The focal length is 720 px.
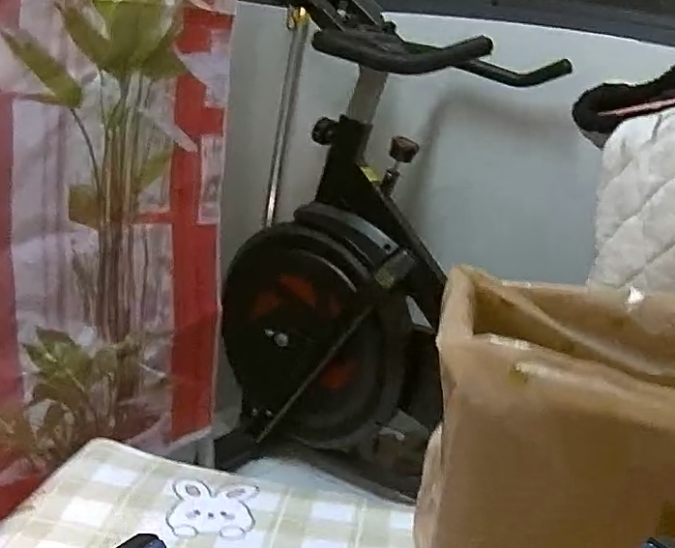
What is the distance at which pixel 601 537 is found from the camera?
284mm

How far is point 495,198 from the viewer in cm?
147.4

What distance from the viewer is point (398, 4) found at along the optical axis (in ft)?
5.36

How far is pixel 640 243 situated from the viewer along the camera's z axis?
2.678 ft

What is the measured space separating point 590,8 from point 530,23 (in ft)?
0.49

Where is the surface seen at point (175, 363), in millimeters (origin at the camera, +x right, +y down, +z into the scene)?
(-267, 143, 1168)

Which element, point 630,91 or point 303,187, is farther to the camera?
point 303,187

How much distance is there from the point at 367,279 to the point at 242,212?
442mm

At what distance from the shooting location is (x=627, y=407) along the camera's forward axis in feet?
0.87

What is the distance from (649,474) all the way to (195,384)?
40.19 inches

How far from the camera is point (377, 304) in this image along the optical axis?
51.26 inches

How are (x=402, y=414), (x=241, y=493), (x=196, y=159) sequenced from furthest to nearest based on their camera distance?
(x=402, y=414) > (x=196, y=159) > (x=241, y=493)

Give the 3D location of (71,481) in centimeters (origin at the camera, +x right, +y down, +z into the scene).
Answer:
(-22.8, 16.9, 56.8)

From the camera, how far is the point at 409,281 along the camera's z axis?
1.29 metres

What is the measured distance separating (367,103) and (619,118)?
0.47 metres

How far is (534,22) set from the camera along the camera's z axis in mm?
1343

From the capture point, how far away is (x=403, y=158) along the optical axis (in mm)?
1240

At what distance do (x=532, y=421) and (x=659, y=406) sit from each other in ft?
0.17

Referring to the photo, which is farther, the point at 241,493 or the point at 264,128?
the point at 264,128

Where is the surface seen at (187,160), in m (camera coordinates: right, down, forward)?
(-0.232, -0.176, 1.098)

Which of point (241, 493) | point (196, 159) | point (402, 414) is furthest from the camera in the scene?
point (402, 414)

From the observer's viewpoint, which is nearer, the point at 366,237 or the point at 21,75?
the point at 21,75

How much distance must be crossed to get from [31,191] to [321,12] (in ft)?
1.95
